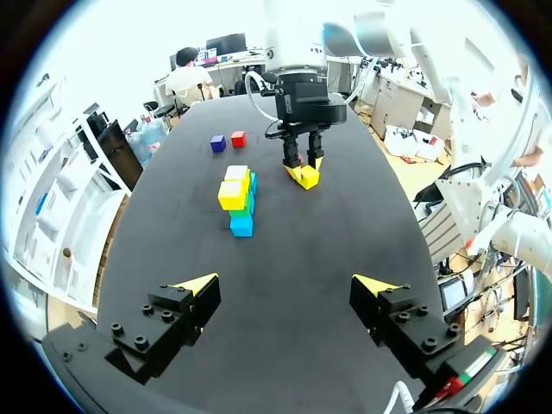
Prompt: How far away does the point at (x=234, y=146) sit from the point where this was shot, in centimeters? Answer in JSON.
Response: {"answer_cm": 43.7}

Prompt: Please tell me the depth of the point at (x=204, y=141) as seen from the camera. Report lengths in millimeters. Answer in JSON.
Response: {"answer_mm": 468}

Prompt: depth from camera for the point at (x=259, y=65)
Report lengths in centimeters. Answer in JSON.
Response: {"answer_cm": 180.0}

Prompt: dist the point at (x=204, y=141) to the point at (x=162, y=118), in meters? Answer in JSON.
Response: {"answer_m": 2.164}

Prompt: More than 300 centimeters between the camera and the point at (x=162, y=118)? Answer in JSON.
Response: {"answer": false}

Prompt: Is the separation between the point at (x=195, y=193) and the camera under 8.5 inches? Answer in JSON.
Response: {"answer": false}

